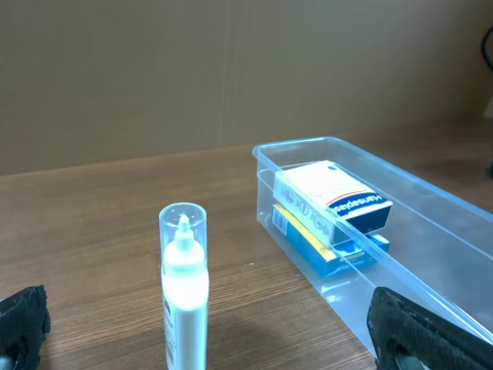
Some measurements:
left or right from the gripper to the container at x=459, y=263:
right
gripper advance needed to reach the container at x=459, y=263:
0.179 m
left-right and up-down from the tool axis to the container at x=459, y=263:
right 0.237 m; down 0.132 m
